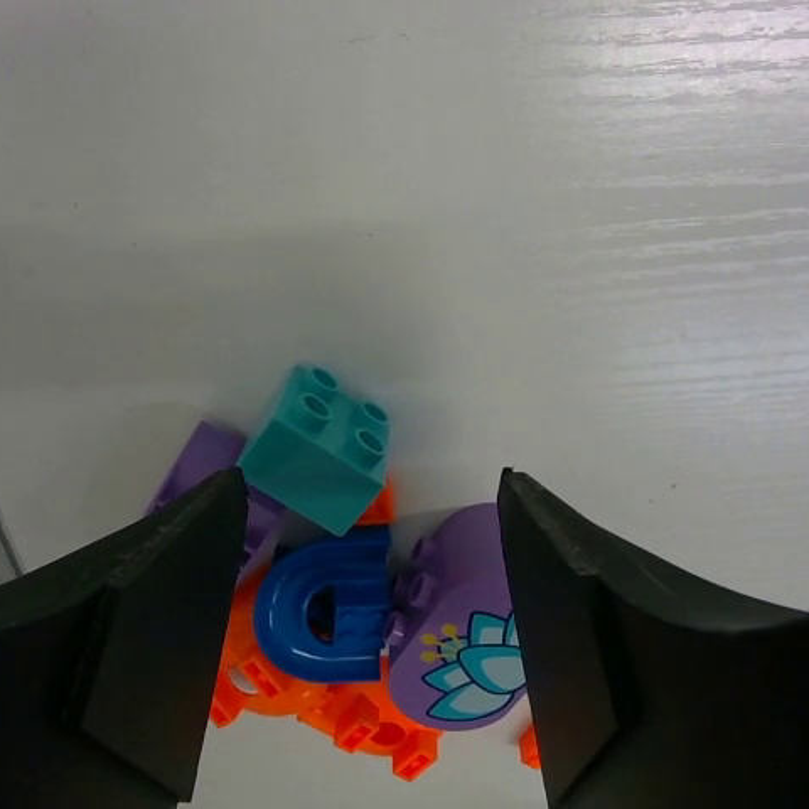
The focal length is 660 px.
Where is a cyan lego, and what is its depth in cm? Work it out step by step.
Pixel: (316, 455)
Edge pixels: (269, 417), (383, 485)
Apparent size = √((383 − 269)² + (485 − 417)²) = 133 px
Real size ≈ 3.1 cm
Depth = focal length × real size ÷ apparent size = 660 × 3.1 ÷ 133 = 15.4 cm
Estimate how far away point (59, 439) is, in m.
0.190
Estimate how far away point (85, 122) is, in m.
0.152
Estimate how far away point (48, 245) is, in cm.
16.5
